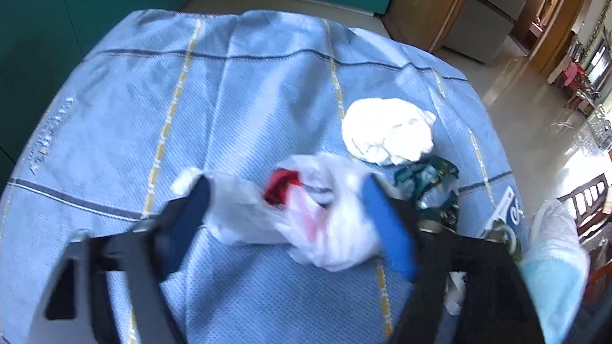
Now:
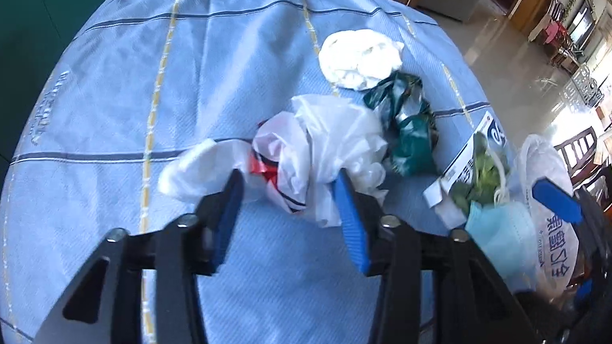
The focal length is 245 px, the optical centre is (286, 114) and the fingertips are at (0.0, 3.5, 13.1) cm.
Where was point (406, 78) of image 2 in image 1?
[439, 165]
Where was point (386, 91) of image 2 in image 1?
[413, 175]
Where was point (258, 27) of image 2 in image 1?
[280, 79]
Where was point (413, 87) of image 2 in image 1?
[445, 177]
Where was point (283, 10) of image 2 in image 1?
[308, 62]
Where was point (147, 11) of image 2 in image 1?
[161, 44]
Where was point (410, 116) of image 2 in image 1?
[433, 207]
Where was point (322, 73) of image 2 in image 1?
[344, 143]
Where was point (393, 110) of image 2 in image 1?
[417, 193]
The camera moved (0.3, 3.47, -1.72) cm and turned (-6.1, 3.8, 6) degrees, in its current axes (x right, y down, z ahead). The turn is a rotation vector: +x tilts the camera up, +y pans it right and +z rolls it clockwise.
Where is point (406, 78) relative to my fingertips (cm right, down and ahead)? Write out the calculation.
Same point in image 1: (439, 165)
Lens distortion: too large to triangulate
Depth by eye ≈ 16.3 cm
Right of the camera ≈ 8.8 cm
Down from the camera ≈ -2.7 cm
From the fingertips = (right, down, depth) - fingertips = (8.8, -2.7, 16.3) - (0.0, 3.5, 13.1) = (8.8, -6.2, 3.2) cm
Between the fingers? no
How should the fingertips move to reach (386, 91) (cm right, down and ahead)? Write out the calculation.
Same point in image 1: (413, 175)
Lens distortion: too large to triangulate
Depth by eye ≈ 16.5 cm
Right of the camera ≈ 7.2 cm
Down from the camera ≈ -1.7 cm
From the fingertips = (right, down, depth) - fingertips = (7.2, -1.7, 16.5) - (0.0, 3.5, 13.1) = (7.2, -5.2, 3.4) cm
Between the fingers? no
